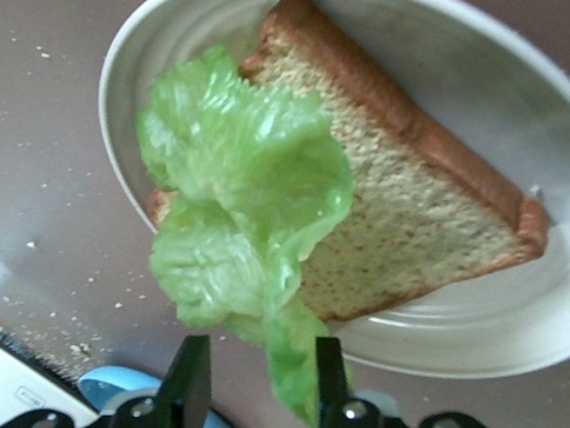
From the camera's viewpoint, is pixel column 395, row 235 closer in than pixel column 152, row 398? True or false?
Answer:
false
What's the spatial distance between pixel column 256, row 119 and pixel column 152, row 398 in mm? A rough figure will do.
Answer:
73 mm
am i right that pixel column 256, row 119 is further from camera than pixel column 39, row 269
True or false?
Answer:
false
